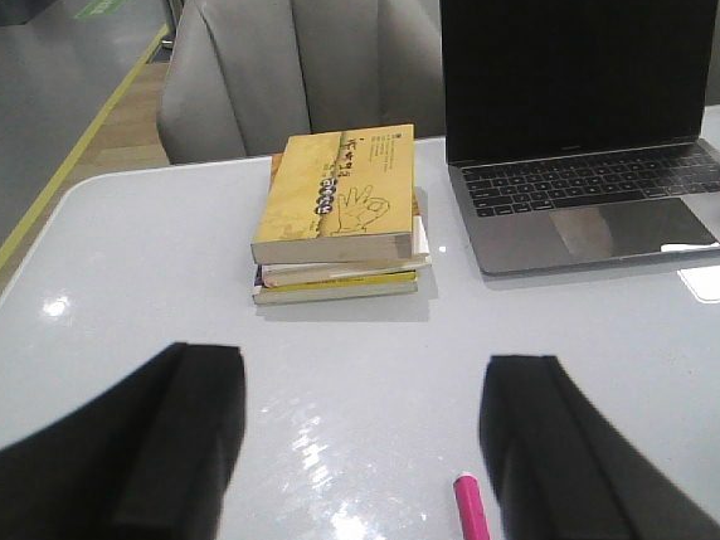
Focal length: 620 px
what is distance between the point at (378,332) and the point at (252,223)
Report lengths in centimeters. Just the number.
22.9
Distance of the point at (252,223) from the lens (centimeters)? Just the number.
68.5
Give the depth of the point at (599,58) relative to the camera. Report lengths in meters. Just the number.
0.675
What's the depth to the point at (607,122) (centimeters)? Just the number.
71.2
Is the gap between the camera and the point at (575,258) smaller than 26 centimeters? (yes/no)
No.
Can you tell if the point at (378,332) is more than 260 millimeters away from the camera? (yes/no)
Yes.
